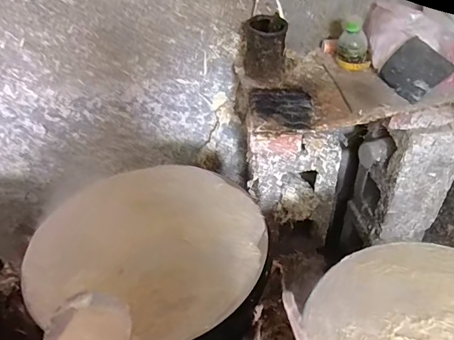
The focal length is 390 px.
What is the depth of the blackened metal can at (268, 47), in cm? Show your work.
Endpoints: (265, 14), (266, 81)
True size ≈ 14.4 cm
Apparent size = √((266 − 265)² + (81 − 14)²) = 67 px
Distance = focal length × true size / apparent size = 390 × 14.4 / 67 = 83.8 cm
